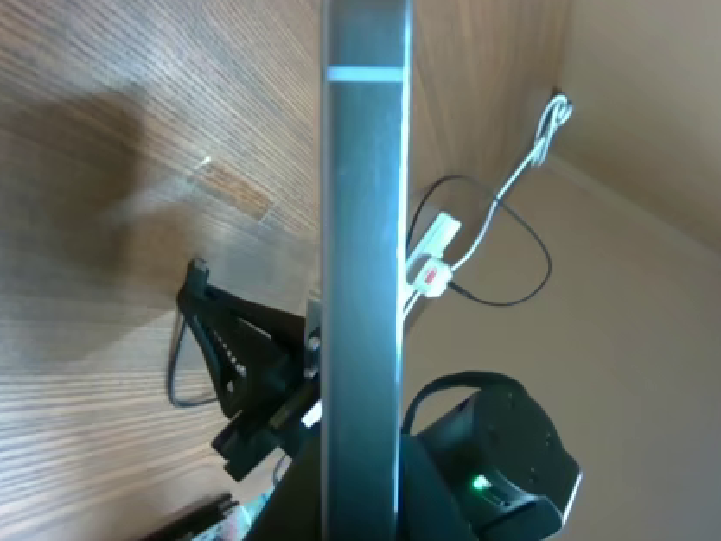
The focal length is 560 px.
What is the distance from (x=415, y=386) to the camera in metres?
1.057

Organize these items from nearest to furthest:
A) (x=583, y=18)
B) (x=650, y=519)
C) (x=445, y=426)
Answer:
(x=445, y=426) → (x=583, y=18) → (x=650, y=519)

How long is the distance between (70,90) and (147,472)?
0.360 metres

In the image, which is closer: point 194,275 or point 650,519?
point 194,275

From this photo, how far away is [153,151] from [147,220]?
0.133 feet

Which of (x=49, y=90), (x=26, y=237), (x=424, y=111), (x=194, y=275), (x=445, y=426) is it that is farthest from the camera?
(x=424, y=111)

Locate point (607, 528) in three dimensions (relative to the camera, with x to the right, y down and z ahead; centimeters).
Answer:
(41.7, 43.5, 93.5)

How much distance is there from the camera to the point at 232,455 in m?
0.310

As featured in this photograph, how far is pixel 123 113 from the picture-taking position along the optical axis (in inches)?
8.82

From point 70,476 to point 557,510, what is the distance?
0.991 feet

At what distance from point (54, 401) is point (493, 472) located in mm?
232

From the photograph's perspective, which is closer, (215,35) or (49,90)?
(49,90)

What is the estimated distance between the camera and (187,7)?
0.715ft

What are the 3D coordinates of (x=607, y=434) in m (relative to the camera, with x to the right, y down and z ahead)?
(0.425, 0.283, 0.955)

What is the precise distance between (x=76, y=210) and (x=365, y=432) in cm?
21.3

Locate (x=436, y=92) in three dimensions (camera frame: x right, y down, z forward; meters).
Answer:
(0.064, -0.151, 0.472)

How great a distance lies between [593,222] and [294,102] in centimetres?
84.0

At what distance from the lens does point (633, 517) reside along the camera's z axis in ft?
3.043

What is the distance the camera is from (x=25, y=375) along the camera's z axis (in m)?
0.272

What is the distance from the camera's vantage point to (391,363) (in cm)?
6.3

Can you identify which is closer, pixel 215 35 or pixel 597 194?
pixel 215 35

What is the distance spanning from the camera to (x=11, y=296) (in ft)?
0.770

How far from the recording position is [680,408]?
0.933 m
